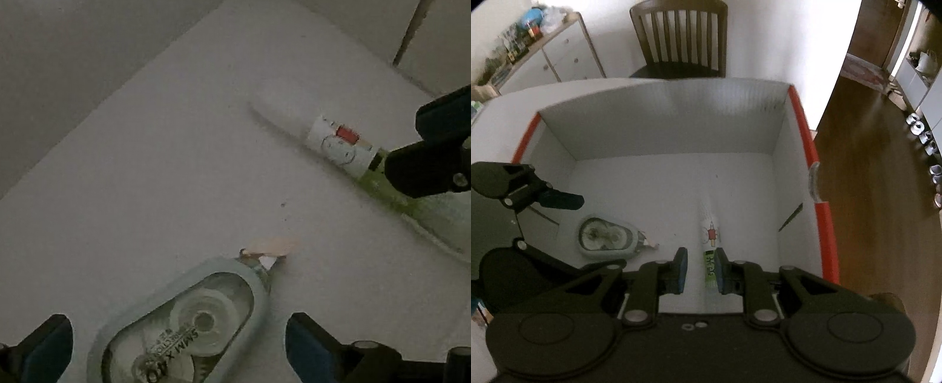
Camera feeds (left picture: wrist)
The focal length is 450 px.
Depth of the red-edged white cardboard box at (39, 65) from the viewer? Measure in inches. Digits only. 6.7
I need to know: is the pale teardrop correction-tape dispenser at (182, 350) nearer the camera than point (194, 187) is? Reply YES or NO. YES.
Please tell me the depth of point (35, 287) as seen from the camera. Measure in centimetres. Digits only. 18.5
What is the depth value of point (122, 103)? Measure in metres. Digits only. 0.222
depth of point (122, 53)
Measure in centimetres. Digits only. 20.9
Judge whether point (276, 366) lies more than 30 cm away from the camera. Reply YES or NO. NO.
